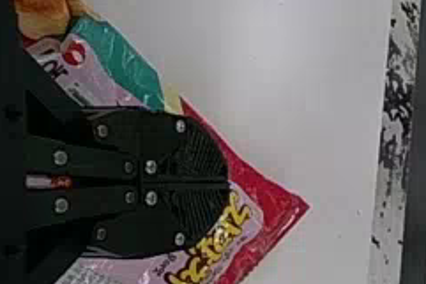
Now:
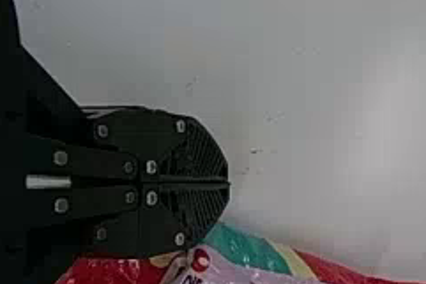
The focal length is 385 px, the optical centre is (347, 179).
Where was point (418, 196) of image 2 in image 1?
[234, 24]
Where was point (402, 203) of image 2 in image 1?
[217, 29]
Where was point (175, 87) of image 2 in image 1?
out of view
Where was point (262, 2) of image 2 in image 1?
out of view
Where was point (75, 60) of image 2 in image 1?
out of view
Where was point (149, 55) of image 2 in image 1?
out of view
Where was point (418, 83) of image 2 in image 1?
out of view
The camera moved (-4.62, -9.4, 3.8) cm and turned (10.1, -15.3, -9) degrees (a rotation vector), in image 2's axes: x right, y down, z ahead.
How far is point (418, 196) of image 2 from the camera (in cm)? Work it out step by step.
Same point in image 1: (234, 24)
Lens distortion: small
With the camera's turn undone = (234, 24) rotated by (-10.1, 15.3, 9) degrees = (361, 96)
Shift in y = 96 - 196 = -100 px
Pixels from centre = 96 - 179 = -83 px
Depth = (focal length * move down - pixels from centre * move ahead) / shift = (385 * (-9.4) - (-83) * 3.8) / (-100) = (-3619 - (-315.4)) / (-100) = -3303.6 / (-100) = 33.0 cm
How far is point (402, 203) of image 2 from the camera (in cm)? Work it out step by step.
Same point in image 1: (217, 29)
Lens distortion: small
With the camera's turn undone = (217, 29) rotated by (-10.1, 15.3, 9) degrees = (345, 99)
Shift in y = 99 - 203 = -104 px
Pixels from centre = 99 - 179 = -80 px
Depth = (focal length * move down - pixels from centre * move ahead) / shift = (385 * (-9.4) - (-80) * 3.8) / (-104) = (-3619 - (-304)) / (-104) = -3315 / (-104) = 31.9 cm
